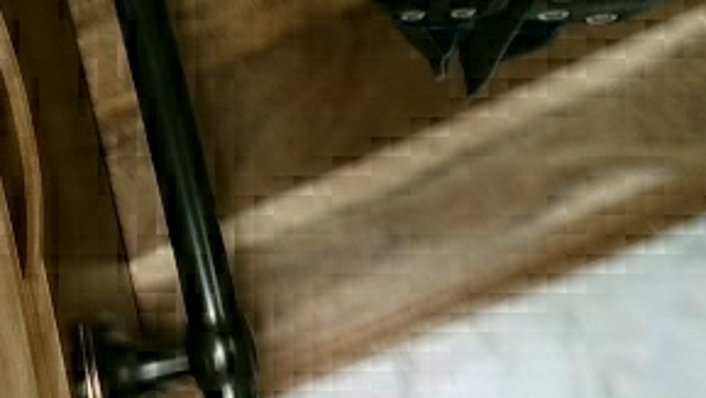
**Farther one, the surface at (x=155, y=186) or the surface at (x=135, y=59)?**
the surface at (x=155, y=186)

**dist the surface at (x=138, y=379) to the surface at (x=13, y=347)?**
around 9.9 cm

**What distance separates the surface at (x=250, y=106) from the camera?**
around 38.1 cm

**Given the surface at (x=138, y=379) and the surface at (x=497, y=260), return the one closer to the camera.**
the surface at (x=138, y=379)

**distance camera the surface at (x=13, y=347)**
around 36.0 cm

